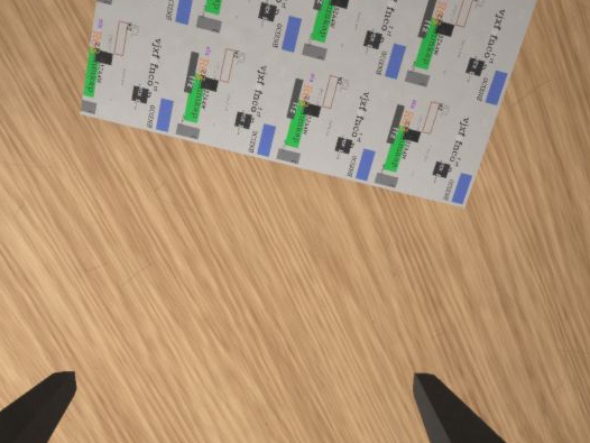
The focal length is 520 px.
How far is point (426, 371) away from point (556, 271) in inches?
5.20

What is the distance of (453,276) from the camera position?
1.371 feet

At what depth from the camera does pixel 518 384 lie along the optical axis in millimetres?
445

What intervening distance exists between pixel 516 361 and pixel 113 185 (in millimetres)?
357

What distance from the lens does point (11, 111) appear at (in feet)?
1.229

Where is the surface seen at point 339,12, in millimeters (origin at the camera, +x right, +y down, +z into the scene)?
(31, -146, 364)

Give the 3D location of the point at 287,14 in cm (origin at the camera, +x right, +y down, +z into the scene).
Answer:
(-0.5, -14.5, 36.3)

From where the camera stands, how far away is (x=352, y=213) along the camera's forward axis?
402 mm

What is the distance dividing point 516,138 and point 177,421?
35.9 cm

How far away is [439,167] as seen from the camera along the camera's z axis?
15.53 inches

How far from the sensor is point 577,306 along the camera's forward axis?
428mm

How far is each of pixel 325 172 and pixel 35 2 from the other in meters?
0.236

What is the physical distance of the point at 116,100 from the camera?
375 millimetres

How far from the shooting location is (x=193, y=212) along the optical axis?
39.8cm

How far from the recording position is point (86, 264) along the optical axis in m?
0.406

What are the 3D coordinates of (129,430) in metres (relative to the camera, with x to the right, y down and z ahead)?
(-0.144, 0.181, 0.447)
